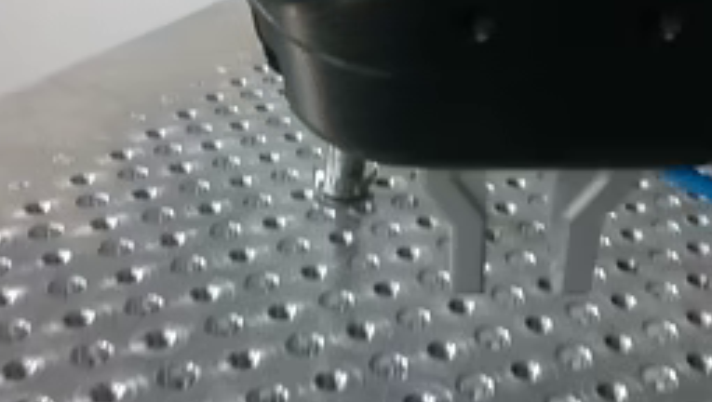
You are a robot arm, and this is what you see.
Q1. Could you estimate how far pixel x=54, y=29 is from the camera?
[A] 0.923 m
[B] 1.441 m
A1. [B] 1.441 m

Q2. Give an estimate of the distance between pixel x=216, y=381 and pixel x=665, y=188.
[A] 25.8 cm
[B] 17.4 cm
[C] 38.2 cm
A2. [B] 17.4 cm

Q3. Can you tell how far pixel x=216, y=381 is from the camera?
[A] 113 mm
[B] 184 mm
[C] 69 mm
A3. [B] 184 mm

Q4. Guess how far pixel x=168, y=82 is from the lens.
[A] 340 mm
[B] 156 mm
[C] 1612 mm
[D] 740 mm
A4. [A] 340 mm

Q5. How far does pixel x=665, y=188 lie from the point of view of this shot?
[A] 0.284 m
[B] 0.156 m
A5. [A] 0.284 m

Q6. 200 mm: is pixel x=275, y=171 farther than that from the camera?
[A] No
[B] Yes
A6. [B] Yes

